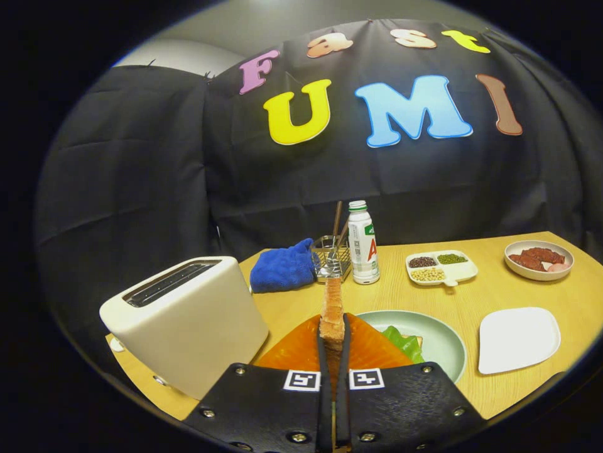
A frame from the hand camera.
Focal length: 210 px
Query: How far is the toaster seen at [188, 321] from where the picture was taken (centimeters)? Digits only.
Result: 16.6
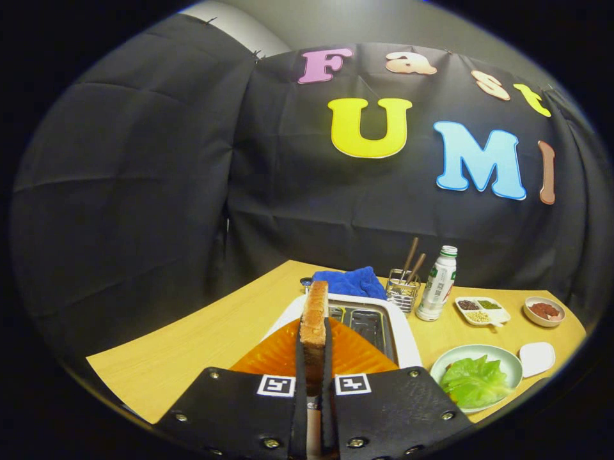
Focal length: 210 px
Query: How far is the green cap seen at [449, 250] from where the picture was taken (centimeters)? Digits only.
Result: 36.1
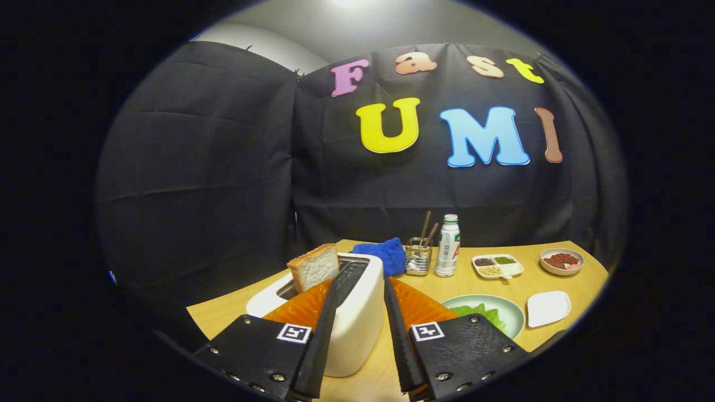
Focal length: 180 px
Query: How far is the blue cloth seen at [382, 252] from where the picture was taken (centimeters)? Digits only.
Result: 53.8
